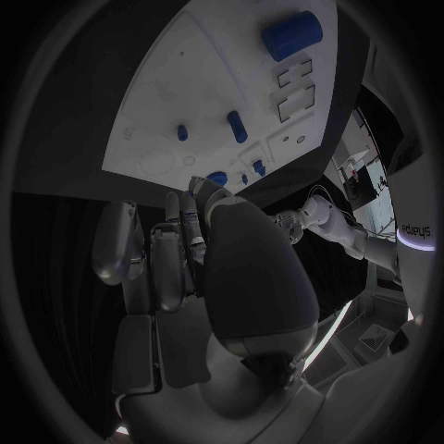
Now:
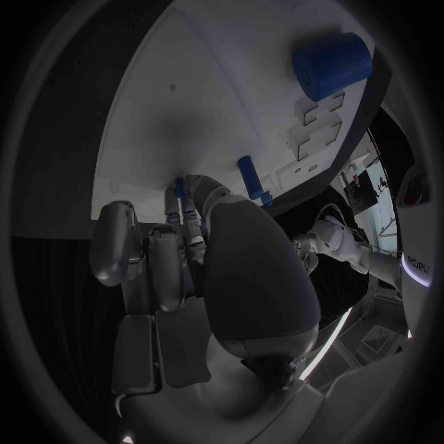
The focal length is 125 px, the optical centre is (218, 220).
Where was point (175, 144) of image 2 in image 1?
[180, 94]
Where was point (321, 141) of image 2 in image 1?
[300, 104]
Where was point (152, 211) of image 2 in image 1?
[157, 169]
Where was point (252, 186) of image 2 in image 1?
[238, 130]
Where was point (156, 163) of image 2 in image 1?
[166, 108]
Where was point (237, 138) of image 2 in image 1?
[225, 94]
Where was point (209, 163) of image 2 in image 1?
[205, 114]
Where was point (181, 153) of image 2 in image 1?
[184, 102]
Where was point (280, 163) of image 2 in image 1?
[268, 129]
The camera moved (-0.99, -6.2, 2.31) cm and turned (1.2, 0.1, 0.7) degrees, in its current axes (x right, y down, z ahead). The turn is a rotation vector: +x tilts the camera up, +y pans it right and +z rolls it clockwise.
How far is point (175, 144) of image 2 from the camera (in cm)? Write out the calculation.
Same point in image 1: (180, 94)
Lens distortion: too large to triangulate
Estimated depth ≈ 8.6 cm
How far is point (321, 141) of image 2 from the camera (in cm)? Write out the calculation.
Same point in image 1: (300, 104)
Lens distortion: too large to triangulate
Estimated depth ≈ 12.1 cm
